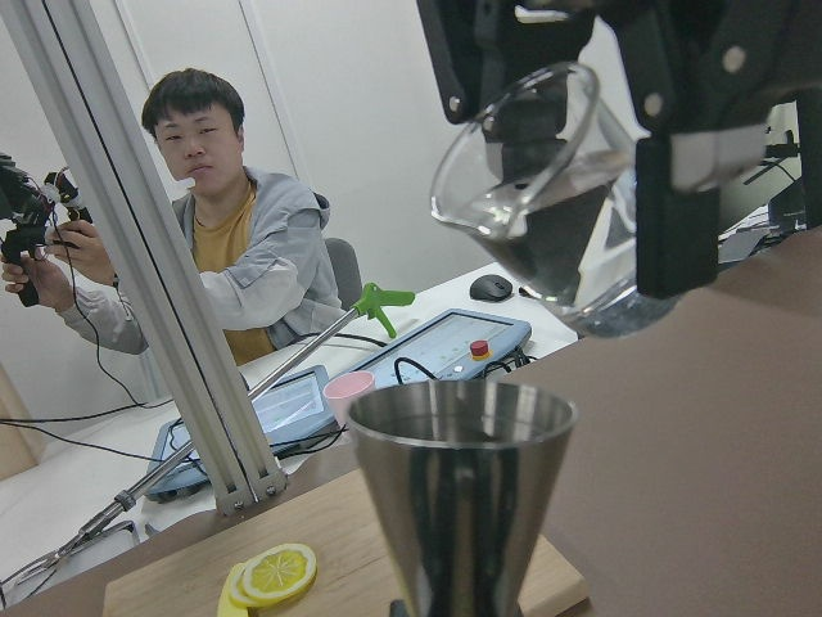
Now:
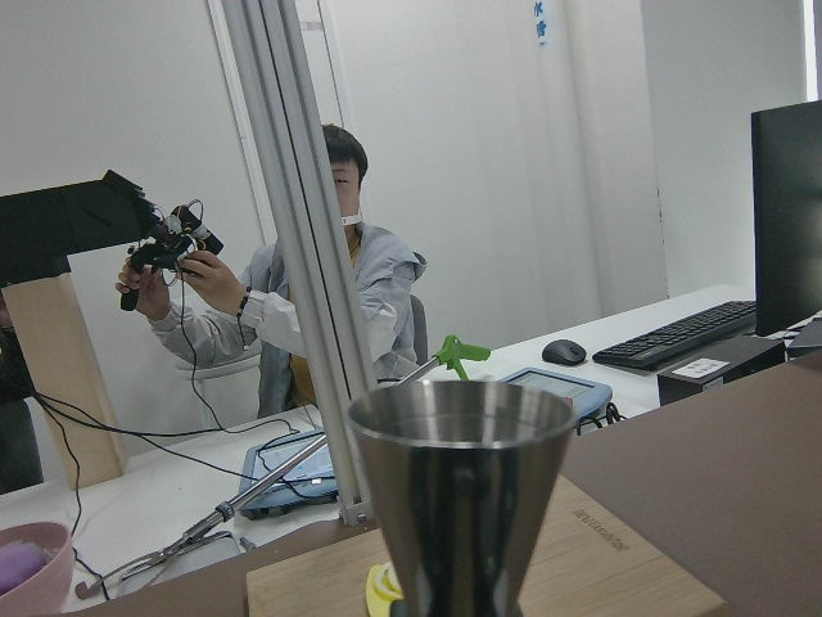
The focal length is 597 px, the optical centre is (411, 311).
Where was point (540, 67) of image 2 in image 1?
out of view
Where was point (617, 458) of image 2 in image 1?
hidden
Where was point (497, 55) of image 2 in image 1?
out of view
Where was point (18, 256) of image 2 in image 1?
out of view
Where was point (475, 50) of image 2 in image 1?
out of view
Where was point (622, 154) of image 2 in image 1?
hidden
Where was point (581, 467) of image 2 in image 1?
hidden
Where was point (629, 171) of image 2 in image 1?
hidden
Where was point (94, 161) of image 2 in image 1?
out of view
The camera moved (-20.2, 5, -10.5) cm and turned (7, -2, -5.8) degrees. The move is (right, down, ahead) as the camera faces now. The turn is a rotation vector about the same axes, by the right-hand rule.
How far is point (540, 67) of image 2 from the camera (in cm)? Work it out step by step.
Match in image 1: out of view, so can't triangulate
Estimated depth ≈ 259.8 cm
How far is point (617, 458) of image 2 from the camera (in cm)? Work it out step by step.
Match in image 1: hidden, so can't triangulate
Estimated depth ≈ 68.0 cm
